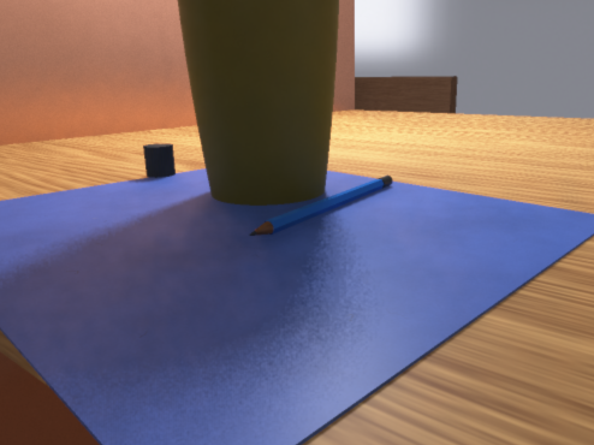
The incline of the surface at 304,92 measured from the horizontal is 85 degrees.
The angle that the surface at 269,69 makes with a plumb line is 5 degrees.
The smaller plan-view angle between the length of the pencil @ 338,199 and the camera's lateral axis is 54 degrees.
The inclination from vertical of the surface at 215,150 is 7 degrees.
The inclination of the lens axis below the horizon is 16 degrees.
